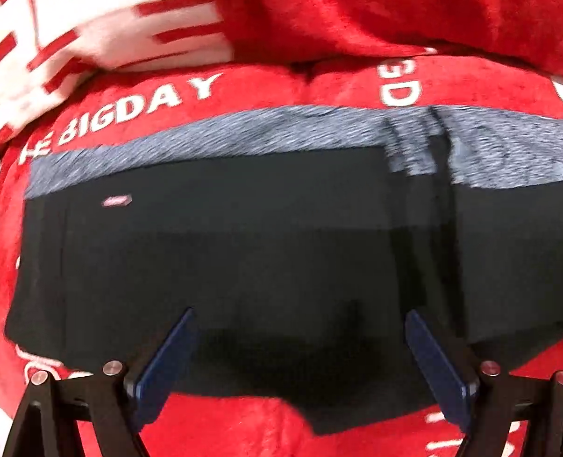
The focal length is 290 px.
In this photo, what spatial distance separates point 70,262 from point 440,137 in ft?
0.91

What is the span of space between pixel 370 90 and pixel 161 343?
239mm

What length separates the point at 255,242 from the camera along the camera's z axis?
7.14 inches

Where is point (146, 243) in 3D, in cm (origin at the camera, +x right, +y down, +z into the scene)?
(-9.3, 1.0, 18.3)

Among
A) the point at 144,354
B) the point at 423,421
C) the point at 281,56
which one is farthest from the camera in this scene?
the point at 281,56

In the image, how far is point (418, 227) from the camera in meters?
0.16

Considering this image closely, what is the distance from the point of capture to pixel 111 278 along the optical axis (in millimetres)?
179

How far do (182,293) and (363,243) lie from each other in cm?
12.0

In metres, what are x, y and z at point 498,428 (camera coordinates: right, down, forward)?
(0.050, 0.047, 0.040)

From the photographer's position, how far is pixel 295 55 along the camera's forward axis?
0.23 meters

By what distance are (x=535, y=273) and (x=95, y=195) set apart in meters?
0.30

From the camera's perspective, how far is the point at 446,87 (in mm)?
198

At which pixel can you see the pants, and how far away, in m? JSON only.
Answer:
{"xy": [280, 247], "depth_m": 0.179}

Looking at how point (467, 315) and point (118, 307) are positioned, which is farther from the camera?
point (118, 307)

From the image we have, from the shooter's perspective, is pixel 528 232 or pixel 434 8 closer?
pixel 528 232

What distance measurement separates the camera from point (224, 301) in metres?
0.18

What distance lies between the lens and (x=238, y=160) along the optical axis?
0.20m

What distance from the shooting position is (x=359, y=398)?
0.15m
